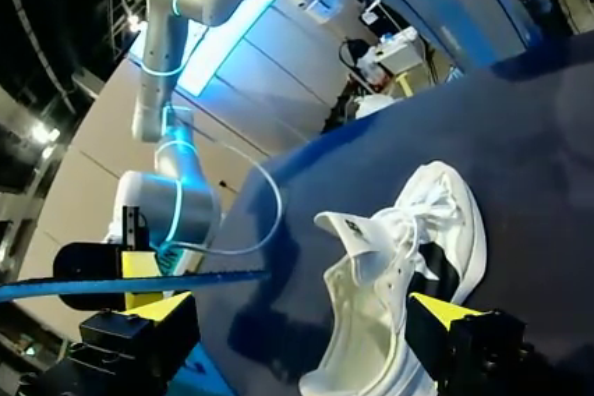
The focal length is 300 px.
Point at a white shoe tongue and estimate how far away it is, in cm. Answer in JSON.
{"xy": [368, 246], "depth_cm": 21.1}
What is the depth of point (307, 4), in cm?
270.1
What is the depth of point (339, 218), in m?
0.218
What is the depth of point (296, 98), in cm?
262.9
